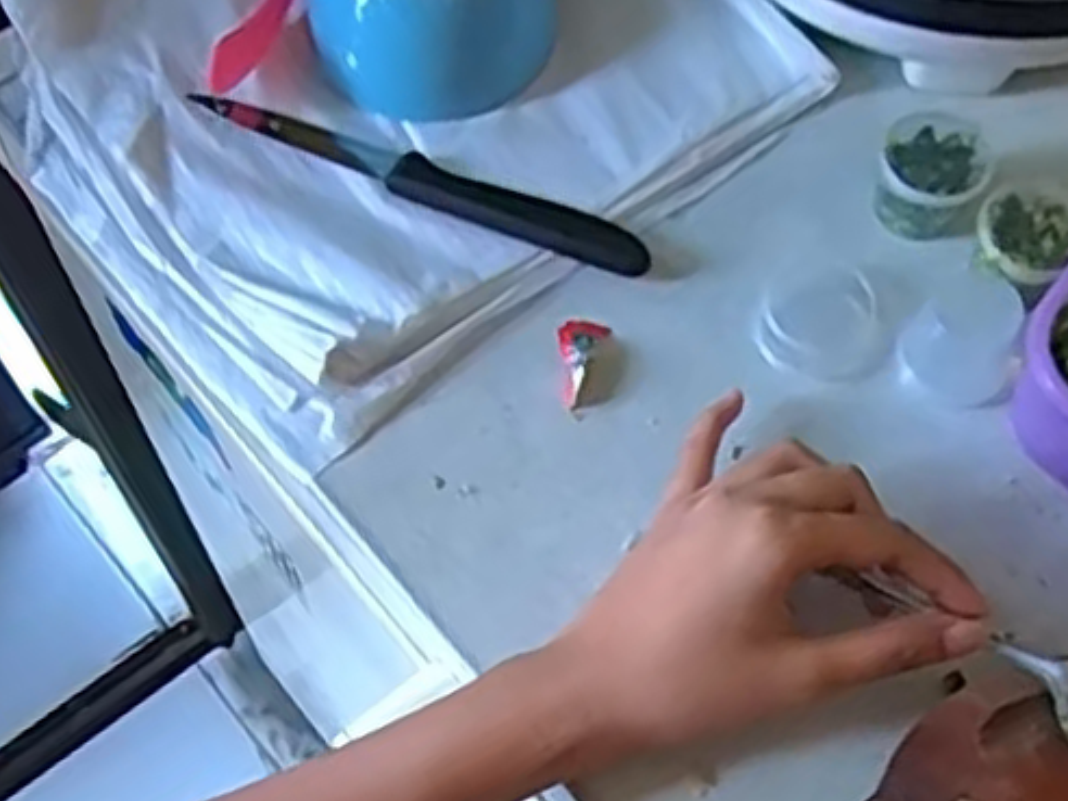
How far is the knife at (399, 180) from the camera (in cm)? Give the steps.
Opposite edges: (187, 98), (651, 262)
Actual span across the line of sight: about 19.4 cm
Span in the image = sqrt((651 - 187)^2 + (262 - 98)^2) = 492 px
Focal length: about 1340 px
Distance = focal length * actual span / span in the image = 1340 * 19.4 / 492 = 52.8 cm
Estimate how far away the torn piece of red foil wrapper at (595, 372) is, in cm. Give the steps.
Opposite edges: (577, 318), (578, 415)
Actual span across the line of sight: about 3.6 cm
Span in the image = sqrt((578 - 577)^2 + (415 - 318)^2) = 97 px
Distance = focal length * actual span / span in the image = 1340 * 3.6 / 97 = 49.7 cm
